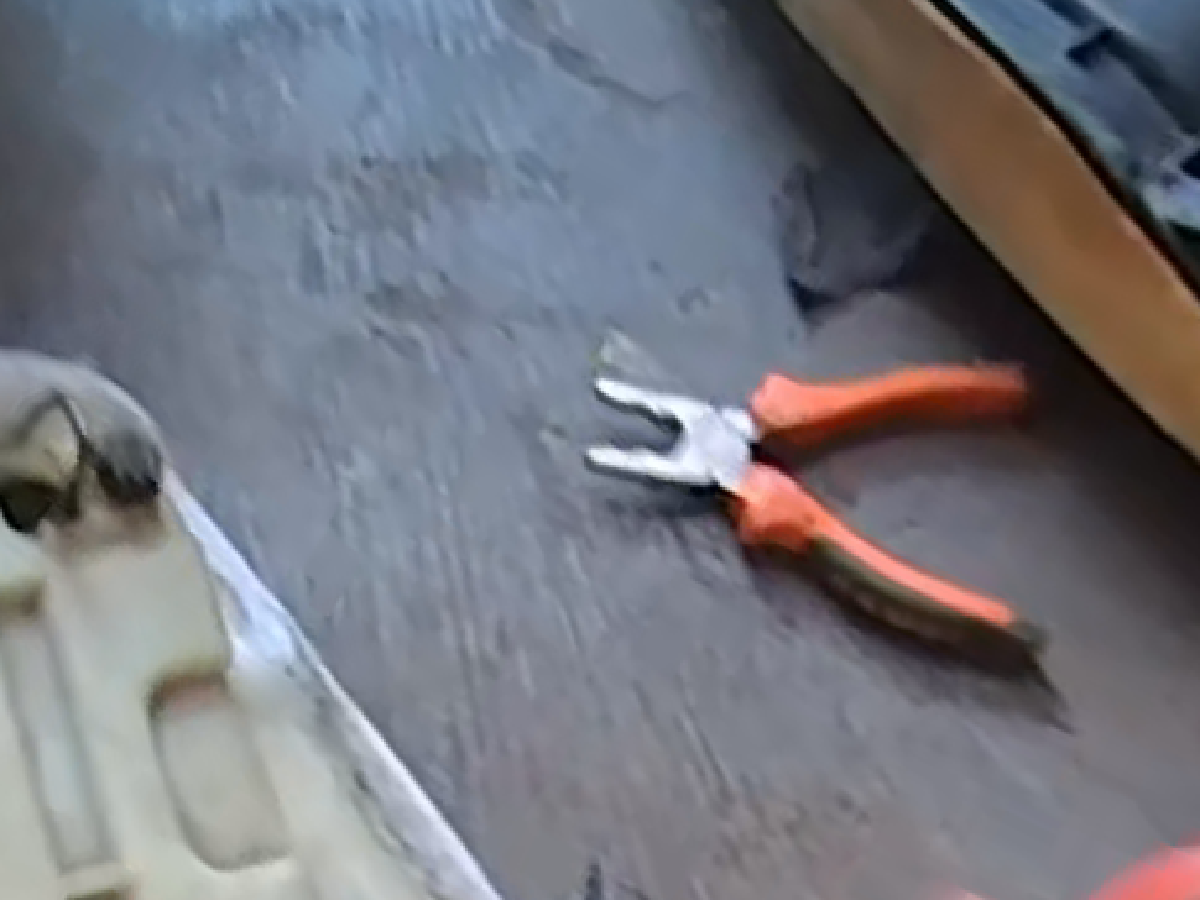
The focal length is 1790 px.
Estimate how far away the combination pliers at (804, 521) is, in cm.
61.4
